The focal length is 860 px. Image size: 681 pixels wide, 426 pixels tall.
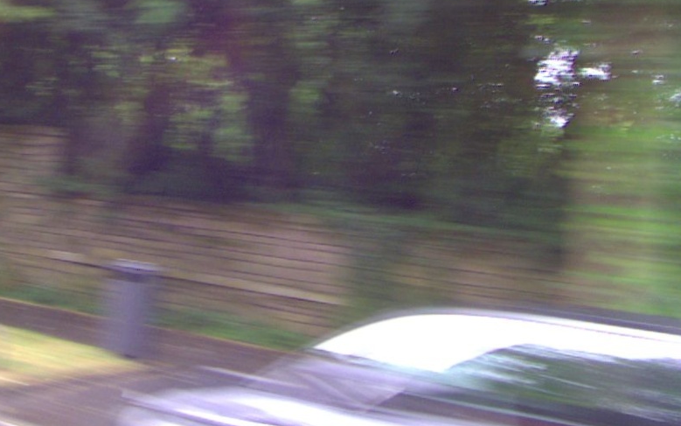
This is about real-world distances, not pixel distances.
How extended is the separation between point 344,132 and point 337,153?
4.44ft

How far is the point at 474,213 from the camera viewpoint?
12.7 m

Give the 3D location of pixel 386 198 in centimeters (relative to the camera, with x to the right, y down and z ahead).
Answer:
(67, -21, 1352)

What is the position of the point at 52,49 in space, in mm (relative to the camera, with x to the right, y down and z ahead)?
(-5924, -3265, 17329)

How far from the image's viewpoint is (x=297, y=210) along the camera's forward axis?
45.4ft

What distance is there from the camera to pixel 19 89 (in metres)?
17.9

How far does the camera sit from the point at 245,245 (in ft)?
44.4

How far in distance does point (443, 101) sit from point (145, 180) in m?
5.63

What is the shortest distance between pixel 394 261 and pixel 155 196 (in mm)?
5200

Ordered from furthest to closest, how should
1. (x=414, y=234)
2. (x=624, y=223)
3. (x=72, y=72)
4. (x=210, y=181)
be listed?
1. (x=72, y=72)
2. (x=210, y=181)
3. (x=414, y=234)
4. (x=624, y=223)

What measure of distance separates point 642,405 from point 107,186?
13.6m

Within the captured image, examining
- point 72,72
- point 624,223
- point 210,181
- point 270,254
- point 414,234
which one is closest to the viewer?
point 624,223

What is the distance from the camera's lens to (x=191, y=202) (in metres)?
14.5

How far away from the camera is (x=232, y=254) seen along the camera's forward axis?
13.6m

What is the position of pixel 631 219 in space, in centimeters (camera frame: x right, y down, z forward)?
(194, 5, 623)

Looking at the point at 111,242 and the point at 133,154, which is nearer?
the point at 111,242

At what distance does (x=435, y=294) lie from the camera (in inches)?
475

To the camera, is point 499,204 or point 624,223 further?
point 499,204

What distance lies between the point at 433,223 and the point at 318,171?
368cm

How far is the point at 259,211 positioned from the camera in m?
13.7

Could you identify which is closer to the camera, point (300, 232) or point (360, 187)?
point (300, 232)

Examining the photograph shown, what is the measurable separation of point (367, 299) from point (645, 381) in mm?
9365

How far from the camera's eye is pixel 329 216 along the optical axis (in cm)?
1310
